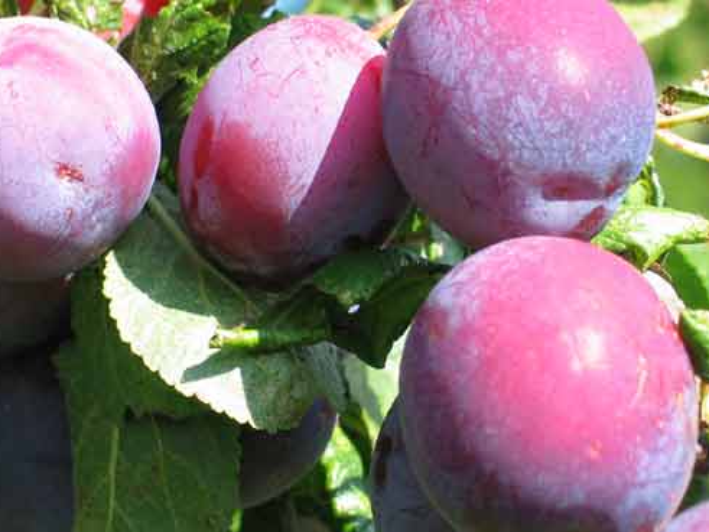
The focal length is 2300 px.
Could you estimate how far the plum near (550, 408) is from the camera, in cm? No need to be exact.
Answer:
about 34 cm
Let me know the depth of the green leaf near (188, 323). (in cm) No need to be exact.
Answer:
about 40 cm
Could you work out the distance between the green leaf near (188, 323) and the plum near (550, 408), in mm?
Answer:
about 78 mm
